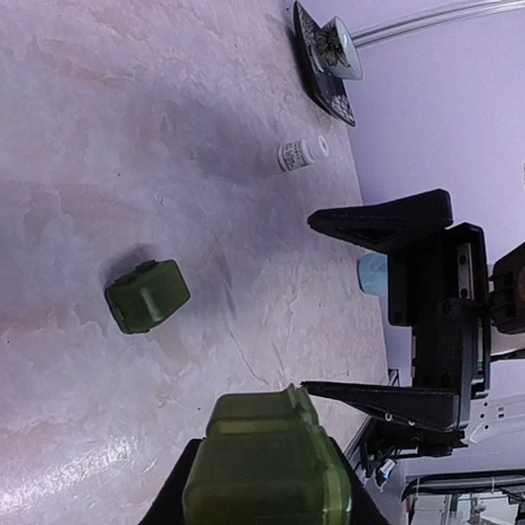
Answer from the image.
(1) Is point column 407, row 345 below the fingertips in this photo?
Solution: No.
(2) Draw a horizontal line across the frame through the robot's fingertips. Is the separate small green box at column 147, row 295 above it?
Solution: Yes.
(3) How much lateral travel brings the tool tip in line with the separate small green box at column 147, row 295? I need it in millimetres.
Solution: Left by 56 mm.
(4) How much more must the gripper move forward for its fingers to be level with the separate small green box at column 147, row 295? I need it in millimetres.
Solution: 103 mm.
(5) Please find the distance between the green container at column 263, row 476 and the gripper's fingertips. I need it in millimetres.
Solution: 35 mm.
